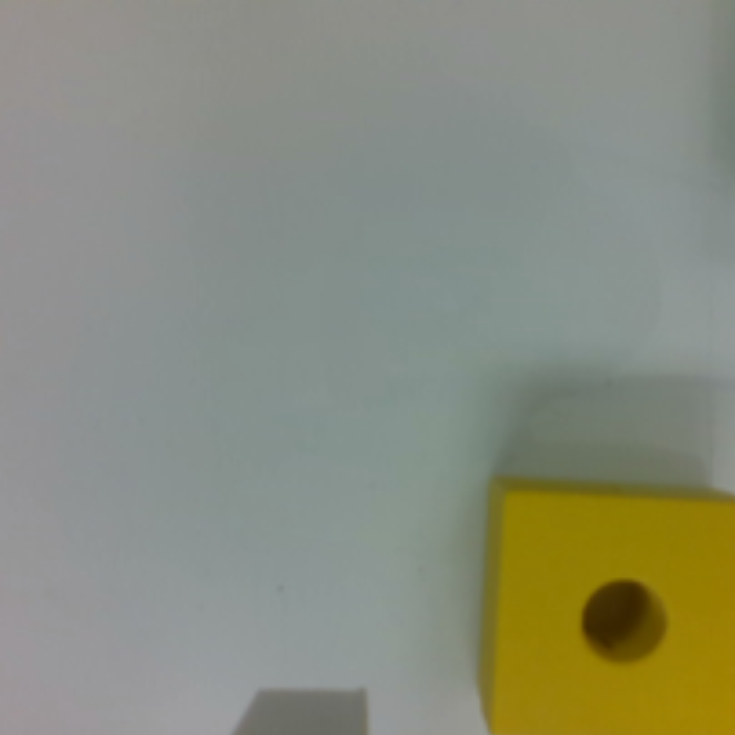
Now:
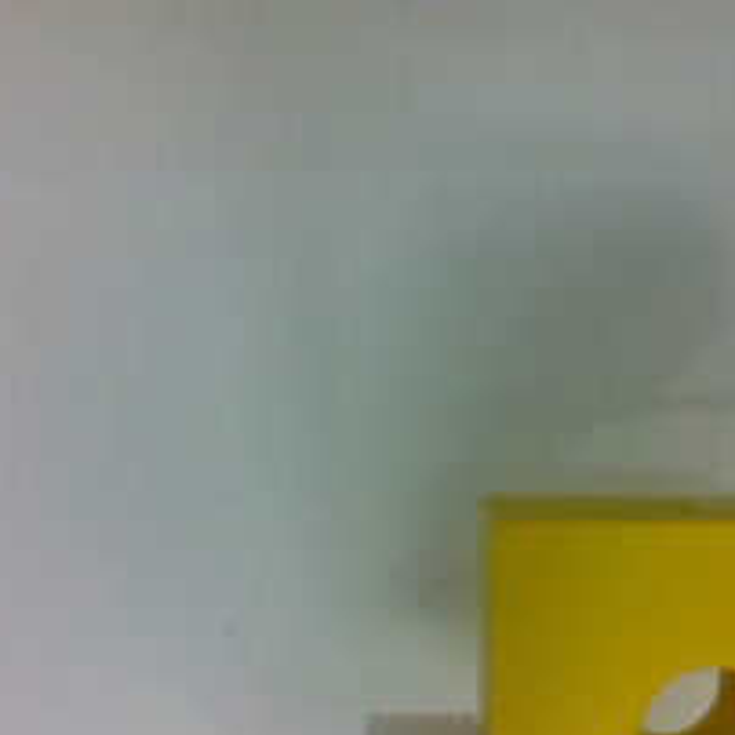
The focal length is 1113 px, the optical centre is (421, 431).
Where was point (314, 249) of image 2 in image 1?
[354, 311]
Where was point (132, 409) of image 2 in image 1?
[230, 419]
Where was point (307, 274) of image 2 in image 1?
[349, 328]
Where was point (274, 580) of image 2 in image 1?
[324, 537]
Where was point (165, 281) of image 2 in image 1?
[253, 333]
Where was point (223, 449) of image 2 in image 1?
[291, 447]
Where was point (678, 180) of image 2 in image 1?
[604, 266]
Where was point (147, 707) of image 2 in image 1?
[238, 621]
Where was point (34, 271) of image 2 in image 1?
[165, 325]
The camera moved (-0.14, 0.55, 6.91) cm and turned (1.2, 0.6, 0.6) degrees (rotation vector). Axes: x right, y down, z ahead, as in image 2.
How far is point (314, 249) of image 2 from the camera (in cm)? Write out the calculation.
In image 1: (354, 311)
Lens distortion: small
With the camera's turn undone = (354, 311) rotated by (-1.2, -0.6, -0.6) degrees = (341, 335)
Disparity in y = 335 − 249 = 86 px
Pixels from centre = 335 − 431 = -96 px
Depth = (focal length × move down − pixels from centre × move ahead) / disparity = (1113 × 0.55 − (-96) × 6.91) / 86 = (612.15 − (-663.36)) / 86 = 1275.51 / 86 = 14.8 cm
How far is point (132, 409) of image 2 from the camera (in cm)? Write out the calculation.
In image 1: (230, 419)
Lens distortion: small
With the camera's turn undone = (230, 419) rotated by (-1.2, -0.6, -0.6) degrees = (218, 444)
Disparity in x = 218 − 132 = 86 px
Pixels from centre = 218 − 421 = -203 px
Depth = (focal length × move right − pixels from centre × move ahead) / disparity = (1113 × (-0.14) − (-203) × 6.91) / 86 = (-155.82 − (-1402.73)) / 86 = 1246.91 / 86 = 14.5 cm
